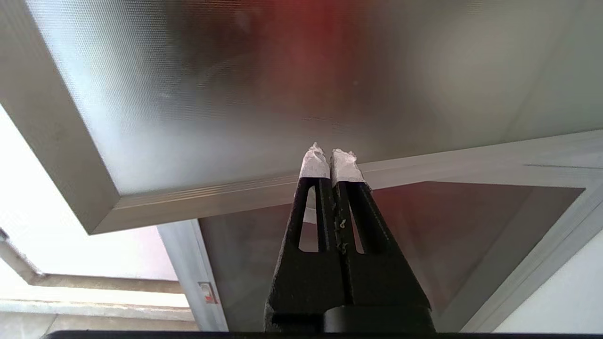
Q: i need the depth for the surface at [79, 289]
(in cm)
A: ~100.8 centimeters
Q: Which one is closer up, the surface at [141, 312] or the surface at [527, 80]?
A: The surface at [527, 80]
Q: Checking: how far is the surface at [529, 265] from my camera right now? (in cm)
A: ~51.9 centimeters
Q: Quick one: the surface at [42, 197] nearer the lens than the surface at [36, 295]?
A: Yes
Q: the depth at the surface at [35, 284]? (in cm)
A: ~100.4 centimeters
